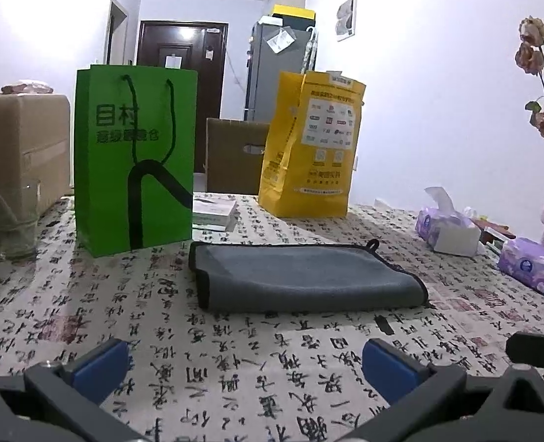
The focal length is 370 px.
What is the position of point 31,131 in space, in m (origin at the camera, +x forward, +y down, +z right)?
(0.503, -0.157, -0.392)

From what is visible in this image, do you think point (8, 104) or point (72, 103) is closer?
point (8, 104)

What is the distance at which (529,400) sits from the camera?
6.7 cm

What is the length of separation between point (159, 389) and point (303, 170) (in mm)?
559

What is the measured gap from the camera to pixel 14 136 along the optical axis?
17.89 inches

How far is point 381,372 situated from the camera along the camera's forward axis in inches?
4.76

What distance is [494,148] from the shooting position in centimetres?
103.1

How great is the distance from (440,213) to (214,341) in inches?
21.63

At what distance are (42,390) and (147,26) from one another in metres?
5.339

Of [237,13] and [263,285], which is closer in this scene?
[263,285]

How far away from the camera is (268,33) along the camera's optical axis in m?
3.099

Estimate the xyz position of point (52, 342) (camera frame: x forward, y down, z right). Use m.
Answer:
(0.289, 0.112, -0.207)

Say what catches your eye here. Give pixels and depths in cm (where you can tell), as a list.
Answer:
- glass [14,229]
- calligraphy-print tablecloth [199,367]: 30.1 cm
- grey towel [305,276]: 47.8 cm
- green paper bag [135,160]: 48.6 cm
- yellow bag [310,145]: 72.8 cm

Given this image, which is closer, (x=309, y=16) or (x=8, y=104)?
(x=8, y=104)

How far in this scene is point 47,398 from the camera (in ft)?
0.214

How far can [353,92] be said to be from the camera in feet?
2.375

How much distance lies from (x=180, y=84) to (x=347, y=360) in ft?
1.424

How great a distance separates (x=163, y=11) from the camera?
430.4 centimetres
